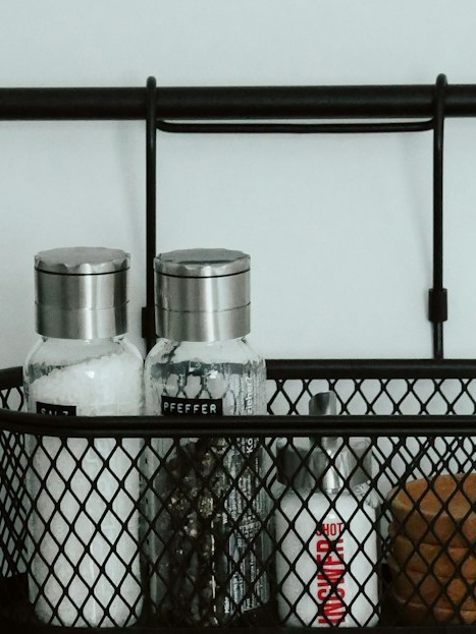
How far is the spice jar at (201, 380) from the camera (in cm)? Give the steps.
Edge pixels: (201, 249), (210, 626)
Real span ≈ 16.6 cm
Span in pixels = √((210 − 201)² + (626 − 249)²) = 377 px
Focal length ≈ 3790 px
Depth = focal length × real span ÷ span in pixels = 3790 × 16.6 ÷ 377 = 166.9 cm
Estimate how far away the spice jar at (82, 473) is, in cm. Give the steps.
Edge pixels: (85, 247), (82, 628)
Real span ≈ 16.8 cm
Span in pixels = √((85 − 82)² + (628 − 247)²) = 381 px
Depth = focal length × real span ÷ span in pixels = 3790 × 16.8 ÷ 381 = 167.1 cm
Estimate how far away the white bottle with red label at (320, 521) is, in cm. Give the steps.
Edge pixels: (326, 437), (326, 628)
Real span ≈ 8.5 cm
Span in pixels = 628 − 437 = 191 px
Depth = focal length × real span ÷ span in pixels = 3790 × 8.5 ÷ 191 = 168.7 cm
